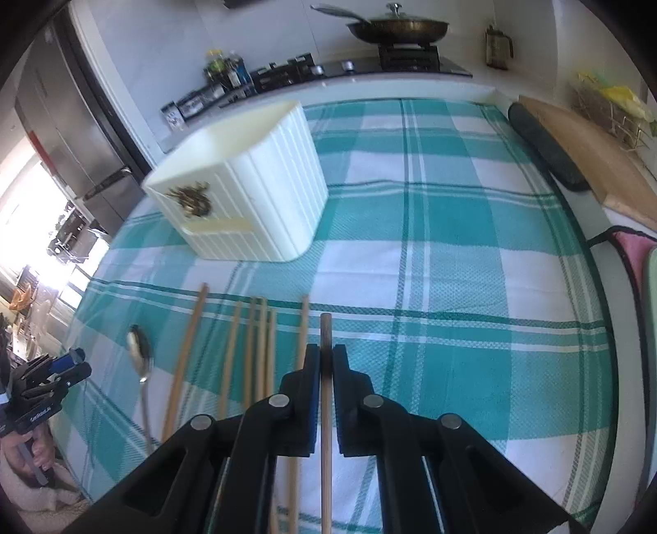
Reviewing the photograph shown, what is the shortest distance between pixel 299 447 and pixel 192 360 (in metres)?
0.20

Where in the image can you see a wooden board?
(596, 156)

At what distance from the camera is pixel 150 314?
0.883 feet

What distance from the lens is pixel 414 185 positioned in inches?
10.85

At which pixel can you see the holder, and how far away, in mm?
[246, 185], 174 mm

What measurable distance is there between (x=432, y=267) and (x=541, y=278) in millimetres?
115

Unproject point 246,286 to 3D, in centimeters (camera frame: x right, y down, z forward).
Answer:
(-8.0, 0.2, 25.1)

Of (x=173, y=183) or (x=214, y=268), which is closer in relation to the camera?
(x=173, y=183)

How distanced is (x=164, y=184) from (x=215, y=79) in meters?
1.04

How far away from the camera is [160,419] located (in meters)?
0.19

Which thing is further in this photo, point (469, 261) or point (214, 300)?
point (214, 300)

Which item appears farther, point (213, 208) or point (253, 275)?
point (253, 275)

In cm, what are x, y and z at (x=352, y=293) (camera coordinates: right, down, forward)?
(2.5, 0.8, 21.9)

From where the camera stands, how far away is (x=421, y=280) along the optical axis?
0.682 ft

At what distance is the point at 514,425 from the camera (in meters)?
0.12

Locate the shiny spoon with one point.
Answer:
(140,349)

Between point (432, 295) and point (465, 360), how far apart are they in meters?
0.06

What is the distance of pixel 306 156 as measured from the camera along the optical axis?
228mm

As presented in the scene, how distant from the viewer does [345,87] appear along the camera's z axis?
45.3 centimetres

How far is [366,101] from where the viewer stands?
1.515ft
